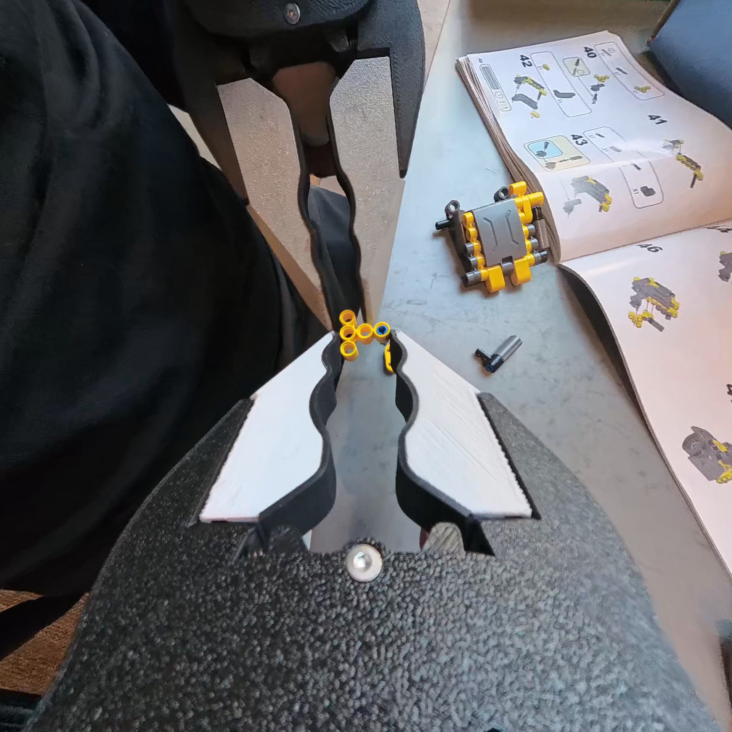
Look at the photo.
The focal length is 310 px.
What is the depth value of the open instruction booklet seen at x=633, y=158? 191 mm
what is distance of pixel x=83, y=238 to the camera 132 mm
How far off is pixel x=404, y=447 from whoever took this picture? 78 mm
